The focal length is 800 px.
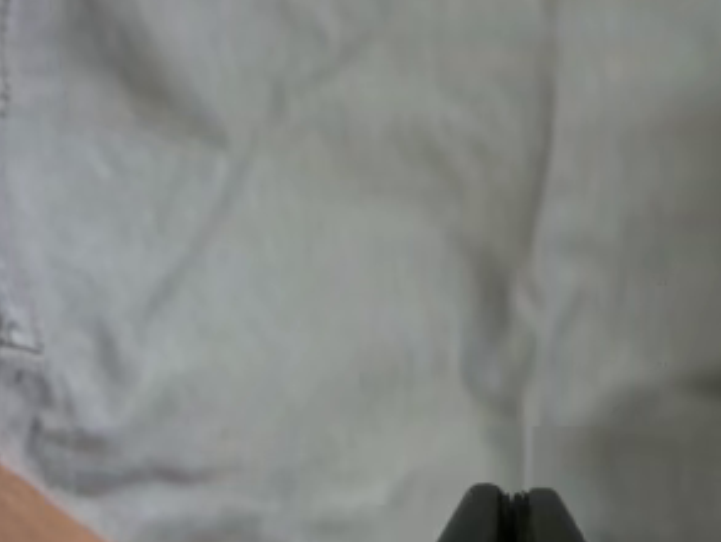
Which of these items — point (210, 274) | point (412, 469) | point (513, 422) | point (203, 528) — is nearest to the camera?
point (513, 422)

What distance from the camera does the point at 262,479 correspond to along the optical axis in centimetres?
21.2

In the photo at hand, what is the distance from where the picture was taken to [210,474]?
0.735 ft

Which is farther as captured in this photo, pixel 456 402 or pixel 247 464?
pixel 247 464

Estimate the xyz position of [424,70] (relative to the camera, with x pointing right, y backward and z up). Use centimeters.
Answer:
(1.3, -16.1, 4.1)

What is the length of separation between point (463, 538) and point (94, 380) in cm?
19.1

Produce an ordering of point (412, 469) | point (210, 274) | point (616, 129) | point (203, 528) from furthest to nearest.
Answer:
point (203, 528) > point (210, 274) > point (412, 469) > point (616, 129)

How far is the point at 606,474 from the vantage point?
0.149 m

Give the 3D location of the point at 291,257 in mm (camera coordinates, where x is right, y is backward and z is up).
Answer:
(-15, -192, 3)

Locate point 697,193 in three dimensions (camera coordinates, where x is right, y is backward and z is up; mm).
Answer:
(57, -128, 13)

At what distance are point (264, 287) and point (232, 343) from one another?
0.020 m

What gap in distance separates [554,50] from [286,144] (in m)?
0.071

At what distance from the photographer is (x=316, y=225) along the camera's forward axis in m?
0.186

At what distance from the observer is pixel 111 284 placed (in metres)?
0.236

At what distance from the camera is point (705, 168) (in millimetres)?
126

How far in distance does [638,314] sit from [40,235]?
182 millimetres

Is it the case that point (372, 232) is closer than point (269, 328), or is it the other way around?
point (372, 232)

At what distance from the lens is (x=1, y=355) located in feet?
0.897

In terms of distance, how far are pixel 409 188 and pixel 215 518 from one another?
0.368 feet

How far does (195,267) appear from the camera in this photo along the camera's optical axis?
0.700 feet

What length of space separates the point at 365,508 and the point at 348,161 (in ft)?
0.265

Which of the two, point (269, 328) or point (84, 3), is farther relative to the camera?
point (84, 3)

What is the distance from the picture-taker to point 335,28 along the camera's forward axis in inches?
6.88
